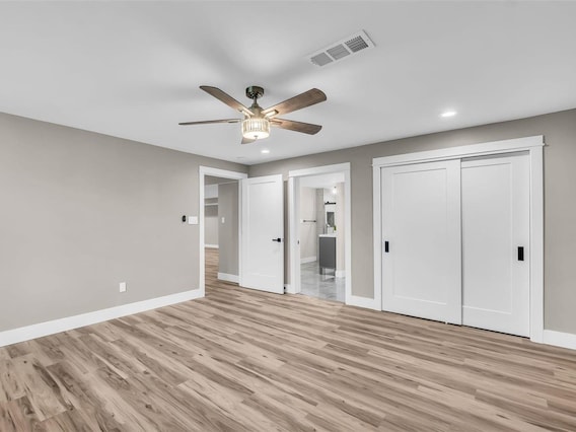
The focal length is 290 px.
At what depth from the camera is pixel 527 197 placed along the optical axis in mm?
3423

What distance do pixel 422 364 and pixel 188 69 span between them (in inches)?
130

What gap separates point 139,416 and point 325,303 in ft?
10.7

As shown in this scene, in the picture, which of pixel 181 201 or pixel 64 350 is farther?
pixel 181 201

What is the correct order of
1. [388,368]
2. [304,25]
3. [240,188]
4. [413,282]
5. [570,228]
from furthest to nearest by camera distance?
[240,188] → [413,282] → [570,228] → [388,368] → [304,25]

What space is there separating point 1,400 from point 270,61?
326 cm

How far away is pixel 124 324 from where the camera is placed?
3706 mm

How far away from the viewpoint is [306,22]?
1.74m

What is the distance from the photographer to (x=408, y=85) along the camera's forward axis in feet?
8.52

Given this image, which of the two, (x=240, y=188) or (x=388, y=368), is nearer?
(x=388, y=368)

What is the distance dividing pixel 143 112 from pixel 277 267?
3386 millimetres

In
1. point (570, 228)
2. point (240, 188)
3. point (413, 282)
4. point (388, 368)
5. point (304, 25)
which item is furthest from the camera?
point (240, 188)

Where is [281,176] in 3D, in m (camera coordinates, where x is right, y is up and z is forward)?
(-0.13, 0.73, 5.33)

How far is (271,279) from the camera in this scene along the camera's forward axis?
214 inches

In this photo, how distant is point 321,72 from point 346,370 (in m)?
2.57

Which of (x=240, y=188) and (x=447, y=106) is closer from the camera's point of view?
(x=447, y=106)

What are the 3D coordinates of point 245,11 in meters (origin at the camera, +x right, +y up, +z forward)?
(-0.24, 1.17, 1.63)

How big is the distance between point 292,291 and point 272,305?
0.84m

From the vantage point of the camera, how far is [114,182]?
395 cm

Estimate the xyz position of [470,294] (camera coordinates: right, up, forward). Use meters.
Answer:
(2.30, -1.00, 3.75)

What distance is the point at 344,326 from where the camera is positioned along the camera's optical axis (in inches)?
147

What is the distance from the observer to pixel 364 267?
4.54m

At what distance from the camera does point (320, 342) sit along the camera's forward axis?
3.23m
